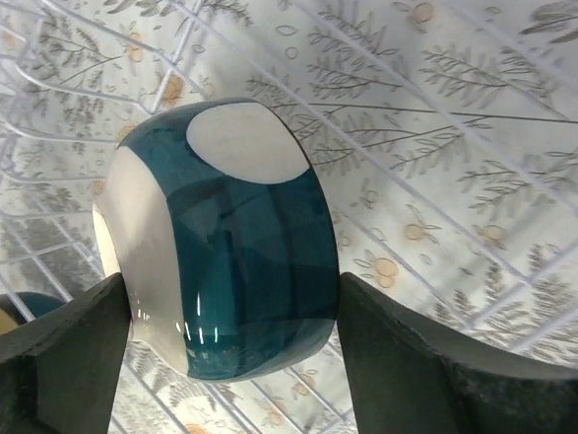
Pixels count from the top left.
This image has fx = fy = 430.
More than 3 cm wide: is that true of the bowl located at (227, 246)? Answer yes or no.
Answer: yes
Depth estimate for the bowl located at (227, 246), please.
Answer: roughly 12.4 cm
